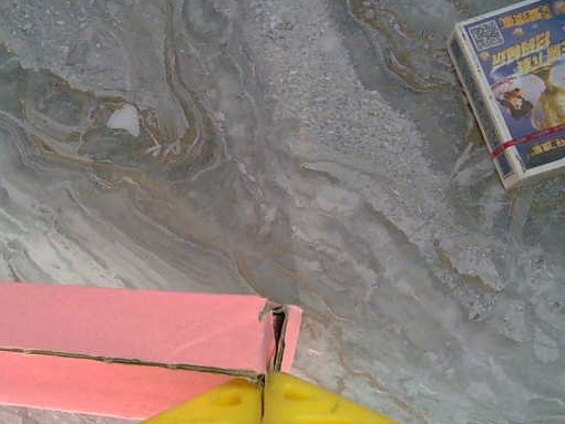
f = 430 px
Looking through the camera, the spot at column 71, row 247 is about 24.2 centimeters away.
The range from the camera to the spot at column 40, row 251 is 24.2 centimeters.
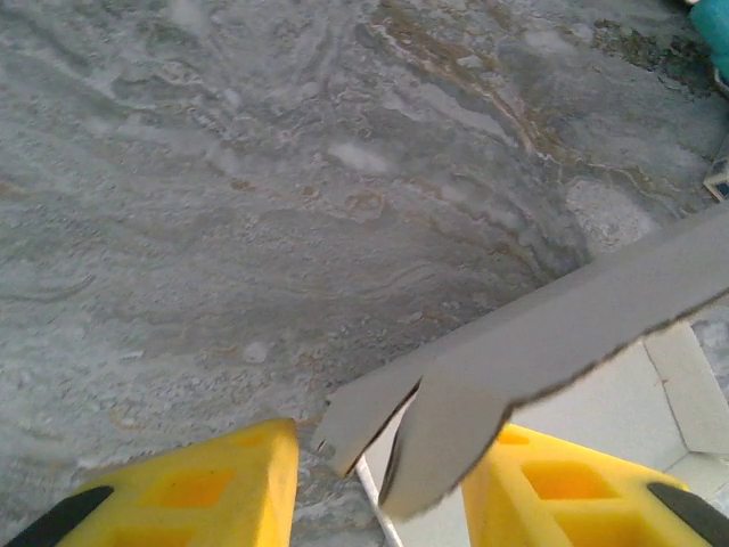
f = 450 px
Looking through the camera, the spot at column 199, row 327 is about 20.9 centimeters away.
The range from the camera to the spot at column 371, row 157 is 24.3 centimeters.
